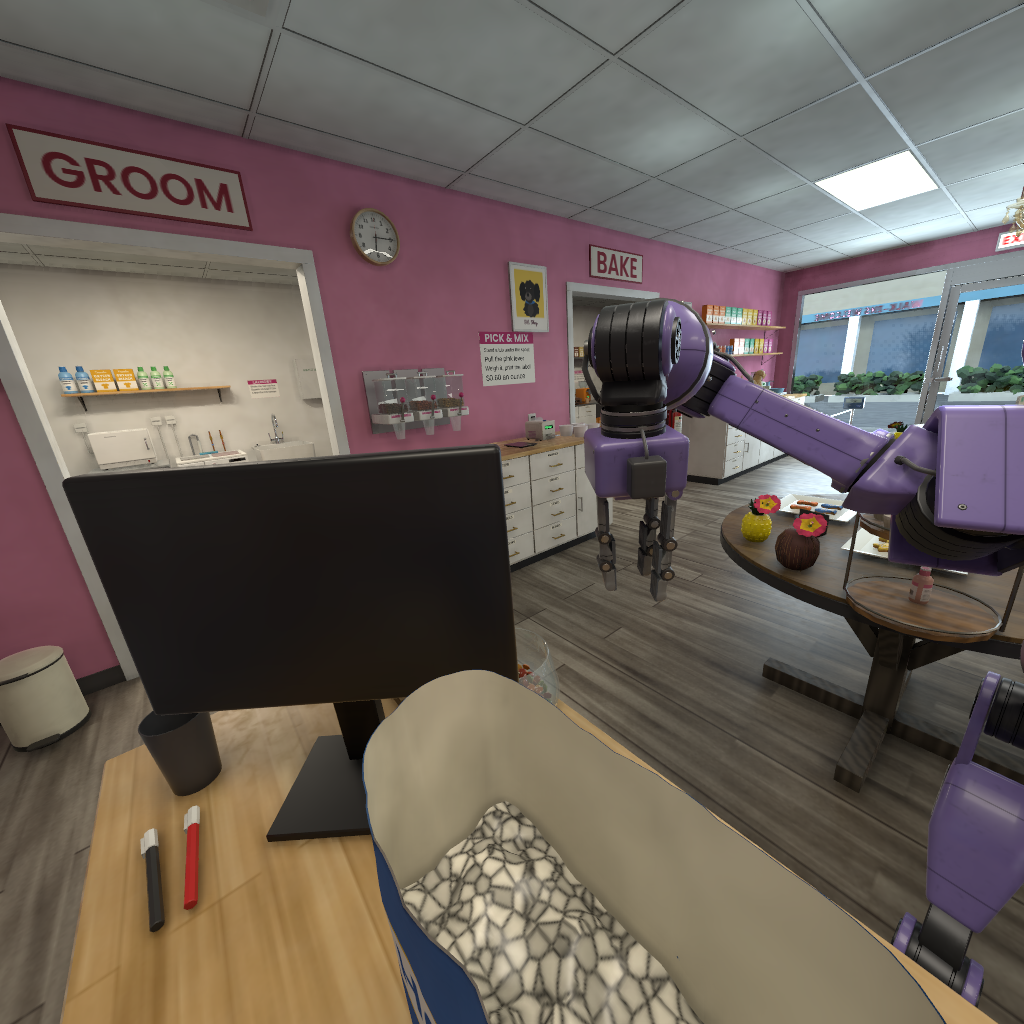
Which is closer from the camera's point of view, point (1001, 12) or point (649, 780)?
point (649, 780)

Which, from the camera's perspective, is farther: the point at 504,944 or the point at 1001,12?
the point at 1001,12

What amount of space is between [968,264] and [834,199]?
3.007 m

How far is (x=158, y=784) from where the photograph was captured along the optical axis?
631 millimetres

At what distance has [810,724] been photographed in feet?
5.350

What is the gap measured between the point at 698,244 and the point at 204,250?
457.9 centimetres

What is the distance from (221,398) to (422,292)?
3.185m

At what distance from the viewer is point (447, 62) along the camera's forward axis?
1712mm

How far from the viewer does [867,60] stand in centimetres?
188.2

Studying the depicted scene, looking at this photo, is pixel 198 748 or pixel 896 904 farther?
pixel 896 904

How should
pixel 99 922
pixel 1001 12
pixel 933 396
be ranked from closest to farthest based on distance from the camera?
1. pixel 99 922
2. pixel 1001 12
3. pixel 933 396

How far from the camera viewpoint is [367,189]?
8.173 feet

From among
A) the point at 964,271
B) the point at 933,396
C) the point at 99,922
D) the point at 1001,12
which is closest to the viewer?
the point at 99,922

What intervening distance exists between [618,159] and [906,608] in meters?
2.915

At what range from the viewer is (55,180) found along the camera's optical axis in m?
1.738

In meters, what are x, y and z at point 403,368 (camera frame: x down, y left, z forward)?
(-0.981, 0.742, 2.836)

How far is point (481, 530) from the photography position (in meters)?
0.473

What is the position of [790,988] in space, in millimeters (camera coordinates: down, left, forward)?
(187, -109, 163)

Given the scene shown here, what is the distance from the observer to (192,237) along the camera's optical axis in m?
2.035

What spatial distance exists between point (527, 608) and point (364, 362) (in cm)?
188.8

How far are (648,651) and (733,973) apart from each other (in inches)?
82.57

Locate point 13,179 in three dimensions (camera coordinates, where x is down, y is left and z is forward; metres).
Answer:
(-1.346, 2.018, 1.679)

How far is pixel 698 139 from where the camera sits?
2428 mm
